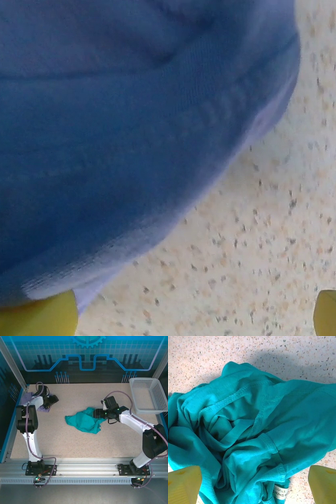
Relative to the end effector, the lavender shirt near 78,134 falls on the left.
From the viewpoint of this photo, the lavender shirt near 78,134 is 101 mm away.
